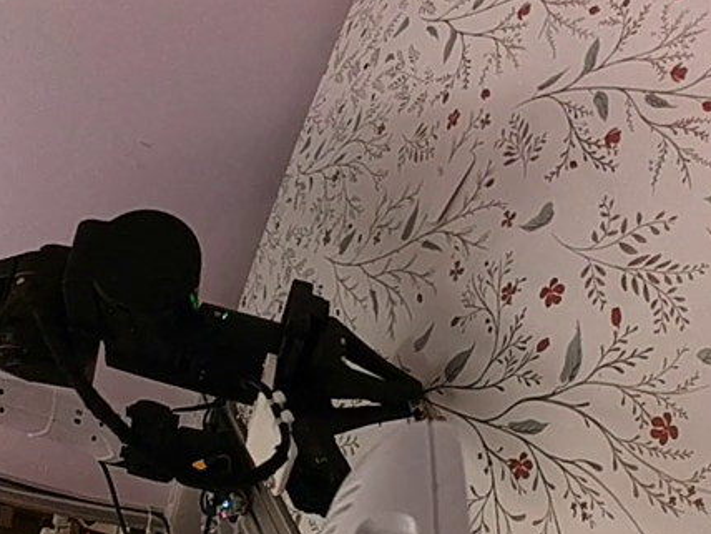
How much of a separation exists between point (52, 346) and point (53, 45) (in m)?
0.578

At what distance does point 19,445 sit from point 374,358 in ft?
2.332

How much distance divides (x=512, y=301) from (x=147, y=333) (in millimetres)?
208

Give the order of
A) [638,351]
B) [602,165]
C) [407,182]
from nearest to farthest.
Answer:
1. [638,351]
2. [602,165]
3. [407,182]

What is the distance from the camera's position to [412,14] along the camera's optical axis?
0.579 meters

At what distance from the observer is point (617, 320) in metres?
0.256

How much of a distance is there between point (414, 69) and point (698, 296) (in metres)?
0.386

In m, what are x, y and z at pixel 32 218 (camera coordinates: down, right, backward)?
(-0.072, -0.461, -0.720)

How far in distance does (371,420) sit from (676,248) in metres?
0.215

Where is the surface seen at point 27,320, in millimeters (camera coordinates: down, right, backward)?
(30, -198, -302)

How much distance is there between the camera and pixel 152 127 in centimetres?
76.5

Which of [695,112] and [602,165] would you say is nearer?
[695,112]

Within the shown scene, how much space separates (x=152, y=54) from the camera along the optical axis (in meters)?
0.742

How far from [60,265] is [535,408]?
291 millimetres

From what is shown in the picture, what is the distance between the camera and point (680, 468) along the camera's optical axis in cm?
20.1

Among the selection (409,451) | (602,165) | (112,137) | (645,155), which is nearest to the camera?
(409,451)

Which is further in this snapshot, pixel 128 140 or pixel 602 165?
pixel 128 140

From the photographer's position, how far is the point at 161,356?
0.320 m

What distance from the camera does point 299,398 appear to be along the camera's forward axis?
332 millimetres

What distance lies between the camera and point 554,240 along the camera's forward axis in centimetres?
31.0

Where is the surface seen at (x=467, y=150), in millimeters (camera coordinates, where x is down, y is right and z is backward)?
(-87, 83, -412)

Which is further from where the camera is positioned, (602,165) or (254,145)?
(254,145)

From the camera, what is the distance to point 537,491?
10.43 inches
